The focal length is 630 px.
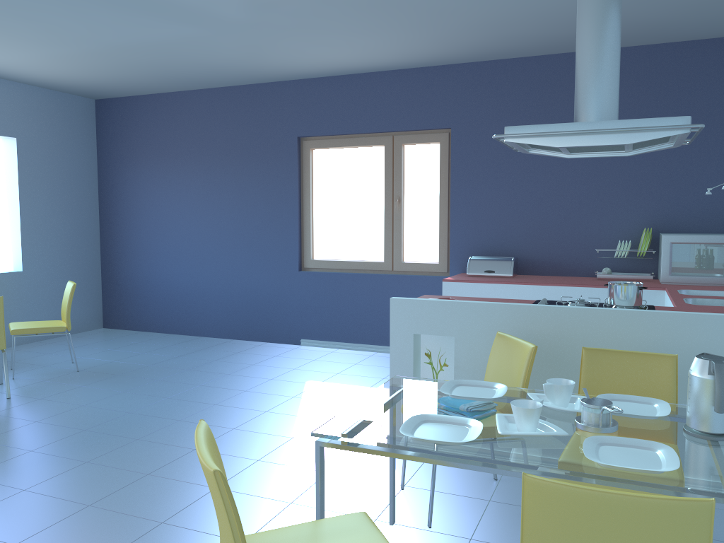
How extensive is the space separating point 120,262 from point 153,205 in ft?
2.54

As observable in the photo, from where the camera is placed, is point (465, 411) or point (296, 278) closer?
point (465, 411)

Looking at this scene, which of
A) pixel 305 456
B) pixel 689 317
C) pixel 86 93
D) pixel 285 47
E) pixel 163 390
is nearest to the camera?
pixel 689 317

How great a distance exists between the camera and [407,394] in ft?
7.29

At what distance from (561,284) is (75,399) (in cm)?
345

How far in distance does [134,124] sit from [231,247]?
5.73 feet

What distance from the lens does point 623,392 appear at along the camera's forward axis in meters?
2.41

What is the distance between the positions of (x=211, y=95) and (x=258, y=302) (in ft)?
6.91

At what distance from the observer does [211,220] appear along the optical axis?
6.32 m

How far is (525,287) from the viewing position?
4.56 m

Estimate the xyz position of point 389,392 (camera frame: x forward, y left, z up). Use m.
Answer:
(2.24, -0.10, -0.43)

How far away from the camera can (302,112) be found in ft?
19.1

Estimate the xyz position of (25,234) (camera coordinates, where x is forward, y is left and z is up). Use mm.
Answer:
(6058, 3248, 359)

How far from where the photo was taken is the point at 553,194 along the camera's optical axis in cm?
500

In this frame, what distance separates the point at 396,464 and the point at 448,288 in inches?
76.4

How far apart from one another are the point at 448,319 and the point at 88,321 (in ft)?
16.4

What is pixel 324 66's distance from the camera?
5.31 meters

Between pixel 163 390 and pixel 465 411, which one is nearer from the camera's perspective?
pixel 465 411

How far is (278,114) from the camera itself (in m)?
5.92

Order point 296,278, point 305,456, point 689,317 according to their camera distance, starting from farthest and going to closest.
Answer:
point 296,278 → point 305,456 → point 689,317

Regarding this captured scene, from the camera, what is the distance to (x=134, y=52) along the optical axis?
16.0 feet

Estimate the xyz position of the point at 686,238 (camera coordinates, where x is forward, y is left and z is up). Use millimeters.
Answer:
(4324, -2240, 227)

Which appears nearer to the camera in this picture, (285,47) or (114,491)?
(114,491)
